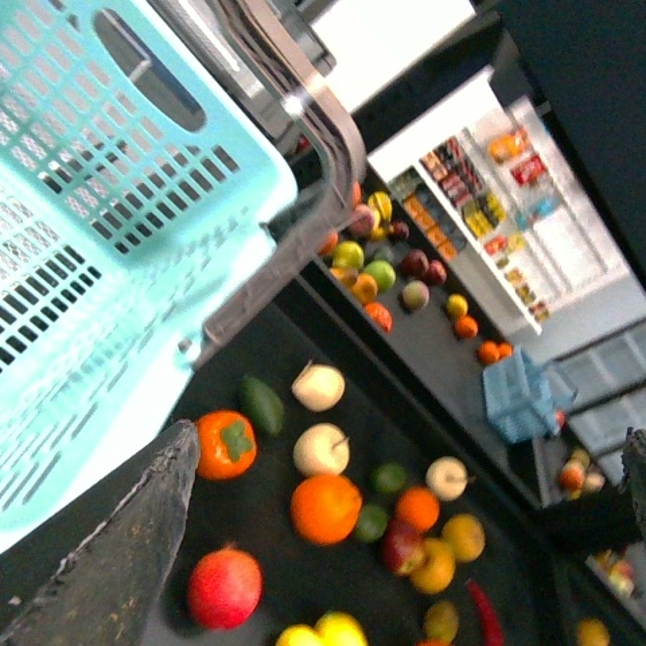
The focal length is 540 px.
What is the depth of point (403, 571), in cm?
86.6
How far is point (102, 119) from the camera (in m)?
0.42
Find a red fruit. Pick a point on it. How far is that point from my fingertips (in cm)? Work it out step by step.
Where the fingertips would meet: pixel (408, 442), depth ≈ 10.2 cm
Red fruit: pixel (225, 582), depth ≈ 55.1 cm
Forward = object depth − fingertip depth = 55.1 − 10.2 = 44.9 cm
Right of the fingertips ≈ -14.9 cm
Down from the fingertips ≈ 24.0 cm
Distance = √(forward² + right² + down²) = √(44.9² + (-14.9)² + 24.0²) = 53.0 cm
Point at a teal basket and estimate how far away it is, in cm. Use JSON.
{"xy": [109, 194], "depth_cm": 46.3}
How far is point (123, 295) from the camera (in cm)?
45.0
